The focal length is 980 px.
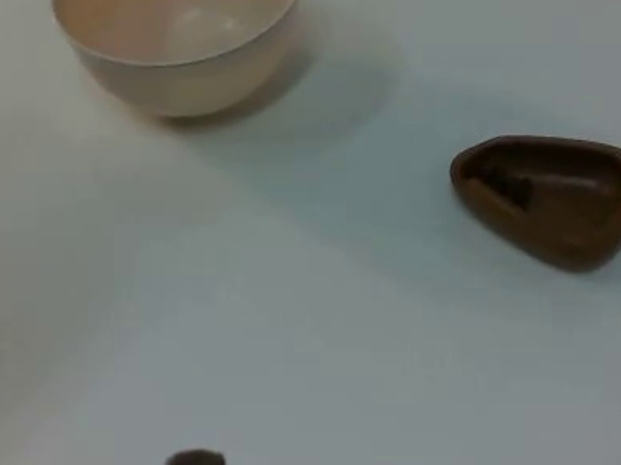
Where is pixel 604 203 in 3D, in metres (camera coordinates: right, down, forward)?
(0.147, -0.014, 0.504)

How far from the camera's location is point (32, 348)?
18.80 inches

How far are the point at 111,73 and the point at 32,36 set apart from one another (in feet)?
0.475

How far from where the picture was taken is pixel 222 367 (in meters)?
0.465

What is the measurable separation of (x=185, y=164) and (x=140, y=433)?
17.4cm

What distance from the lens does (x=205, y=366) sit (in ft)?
1.528

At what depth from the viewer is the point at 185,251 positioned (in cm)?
51.5

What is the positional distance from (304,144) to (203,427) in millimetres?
191

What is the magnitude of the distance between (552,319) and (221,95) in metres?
0.214

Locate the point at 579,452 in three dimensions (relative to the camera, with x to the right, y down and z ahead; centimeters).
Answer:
(11.5, 9.5, 42.8)

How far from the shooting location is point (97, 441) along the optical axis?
0.441m

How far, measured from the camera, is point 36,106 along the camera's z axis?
0.598 metres

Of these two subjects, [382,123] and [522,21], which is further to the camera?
[522,21]

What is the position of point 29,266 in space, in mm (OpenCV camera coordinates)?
(-148, 18, 513)

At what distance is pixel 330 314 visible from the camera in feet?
1.584

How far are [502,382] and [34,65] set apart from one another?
1.186 ft

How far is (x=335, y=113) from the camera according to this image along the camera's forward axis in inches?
22.90

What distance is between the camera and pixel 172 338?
1.567ft

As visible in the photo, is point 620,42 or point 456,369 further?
point 620,42

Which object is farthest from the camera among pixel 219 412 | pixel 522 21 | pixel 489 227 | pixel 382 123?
pixel 522 21

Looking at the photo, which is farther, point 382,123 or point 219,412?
point 382,123

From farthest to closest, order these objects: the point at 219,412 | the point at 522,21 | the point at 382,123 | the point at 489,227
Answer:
1. the point at 522,21
2. the point at 382,123
3. the point at 489,227
4. the point at 219,412

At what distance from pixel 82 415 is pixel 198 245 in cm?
11.3
